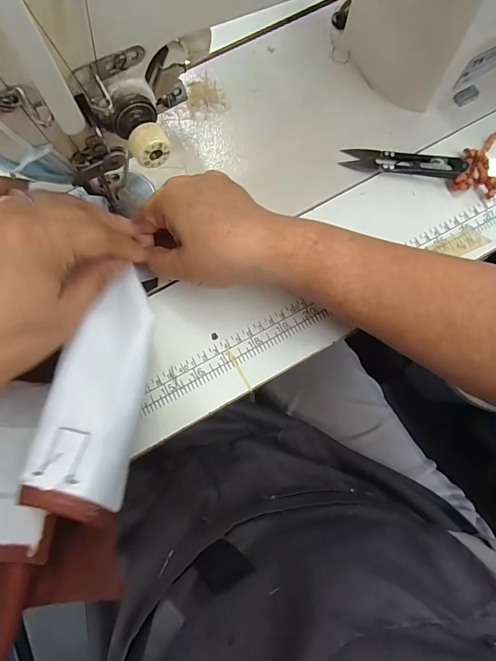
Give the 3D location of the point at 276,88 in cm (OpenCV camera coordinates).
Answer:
(2.6, -22.3, 35.0)

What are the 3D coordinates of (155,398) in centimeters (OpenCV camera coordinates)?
(-7.0, 5.2, 28.9)

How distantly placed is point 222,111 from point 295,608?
0.378m

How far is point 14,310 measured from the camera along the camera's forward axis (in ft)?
0.577

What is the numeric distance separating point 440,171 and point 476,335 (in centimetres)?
17.1

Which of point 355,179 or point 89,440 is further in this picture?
point 355,179

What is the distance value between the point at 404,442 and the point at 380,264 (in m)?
0.321

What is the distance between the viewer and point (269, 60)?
35.5 centimetres

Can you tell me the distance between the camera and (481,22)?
0.263 m

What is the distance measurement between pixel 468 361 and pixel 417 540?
0.372 feet

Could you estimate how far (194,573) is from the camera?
0.325 m

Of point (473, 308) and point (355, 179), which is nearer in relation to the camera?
point (473, 308)

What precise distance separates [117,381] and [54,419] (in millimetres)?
37

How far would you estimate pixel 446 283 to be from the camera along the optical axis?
8.90 inches

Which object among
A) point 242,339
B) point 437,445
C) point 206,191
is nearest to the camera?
point 206,191

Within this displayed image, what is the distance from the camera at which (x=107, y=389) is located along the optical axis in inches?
8.39

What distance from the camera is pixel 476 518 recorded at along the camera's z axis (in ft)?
1.412

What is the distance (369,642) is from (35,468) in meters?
0.171

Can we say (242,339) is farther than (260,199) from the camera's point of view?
No

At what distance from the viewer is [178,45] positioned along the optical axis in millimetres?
213

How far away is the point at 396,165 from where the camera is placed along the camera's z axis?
32.5 centimetres

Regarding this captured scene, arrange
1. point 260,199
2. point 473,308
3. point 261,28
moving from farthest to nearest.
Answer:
point 261,28
point 260,199
point 473,308

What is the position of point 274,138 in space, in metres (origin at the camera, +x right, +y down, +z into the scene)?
(0.024, -0.173, 0.342)
